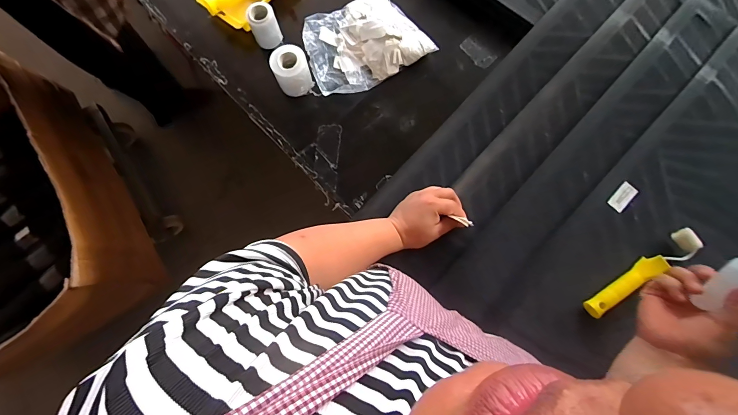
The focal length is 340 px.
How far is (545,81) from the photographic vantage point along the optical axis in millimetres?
624

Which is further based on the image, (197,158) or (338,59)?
(197,158)

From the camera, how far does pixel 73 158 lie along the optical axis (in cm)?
106.1

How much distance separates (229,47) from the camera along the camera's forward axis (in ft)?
2.323

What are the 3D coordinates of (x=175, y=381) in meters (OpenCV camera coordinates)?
(-0.090, 0.081, 0.157)

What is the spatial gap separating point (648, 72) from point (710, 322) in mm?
447

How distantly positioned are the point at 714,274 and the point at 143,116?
92.58 inches

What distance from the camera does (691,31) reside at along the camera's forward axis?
0.637m

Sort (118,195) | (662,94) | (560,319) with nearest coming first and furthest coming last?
(560,319), (662,94), (118,195)

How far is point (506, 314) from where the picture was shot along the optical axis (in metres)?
0.517

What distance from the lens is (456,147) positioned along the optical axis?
61.6cm

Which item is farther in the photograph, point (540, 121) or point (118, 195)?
point (118, 195)

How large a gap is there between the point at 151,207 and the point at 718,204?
167.9cm

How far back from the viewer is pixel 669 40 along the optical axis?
62.9 cm

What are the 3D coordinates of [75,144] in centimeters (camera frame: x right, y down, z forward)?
(-98.1, -21.1, 113.0)

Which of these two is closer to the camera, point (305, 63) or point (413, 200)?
point (413, 200)

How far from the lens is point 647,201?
56.4 cm

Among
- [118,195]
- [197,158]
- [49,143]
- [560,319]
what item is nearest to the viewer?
[560,319]

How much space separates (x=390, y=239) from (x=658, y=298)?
1.178ft

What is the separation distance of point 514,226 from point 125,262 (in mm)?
1093

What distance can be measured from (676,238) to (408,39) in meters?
0.567

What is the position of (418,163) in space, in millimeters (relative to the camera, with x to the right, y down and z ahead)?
(90, -81, 618)

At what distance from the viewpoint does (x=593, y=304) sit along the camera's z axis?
503 millimetres
